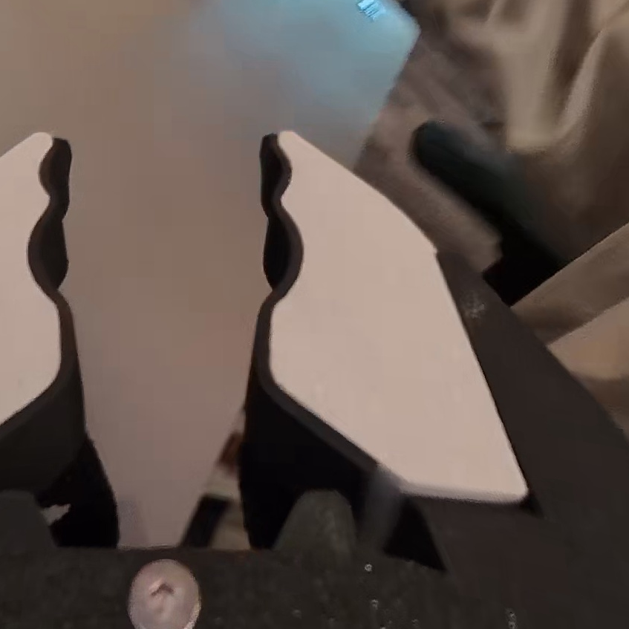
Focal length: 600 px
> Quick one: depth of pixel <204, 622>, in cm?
Roughly 5.4 centimetres.
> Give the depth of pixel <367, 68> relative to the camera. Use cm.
About 52.8 centimetres.
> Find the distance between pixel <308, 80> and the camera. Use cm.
43.4 centimetres or so.
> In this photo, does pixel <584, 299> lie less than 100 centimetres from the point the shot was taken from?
yes
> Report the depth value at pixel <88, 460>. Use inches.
Maybe 7.4 inches.
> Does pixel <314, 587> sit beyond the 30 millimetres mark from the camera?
yes
